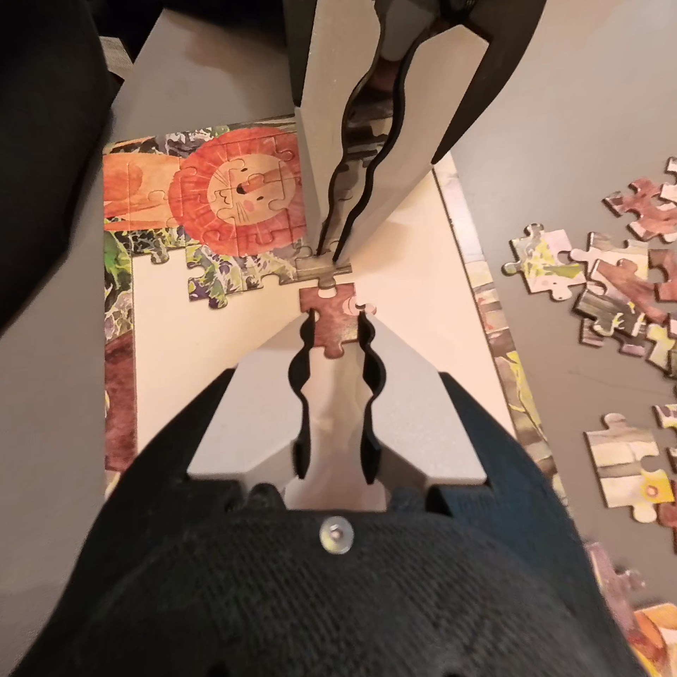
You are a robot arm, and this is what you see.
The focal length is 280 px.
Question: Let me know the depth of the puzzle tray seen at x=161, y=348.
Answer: 15.7 cm

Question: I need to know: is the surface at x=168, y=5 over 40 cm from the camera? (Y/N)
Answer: N

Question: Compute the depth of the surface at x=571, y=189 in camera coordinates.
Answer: 17.5 cm

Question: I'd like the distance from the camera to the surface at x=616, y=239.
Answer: 16.8 cm

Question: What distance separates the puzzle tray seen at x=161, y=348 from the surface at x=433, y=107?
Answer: 17.5 cm

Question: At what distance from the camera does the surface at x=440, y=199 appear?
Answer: 17.5 cm

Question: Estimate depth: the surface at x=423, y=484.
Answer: 6.3 cm

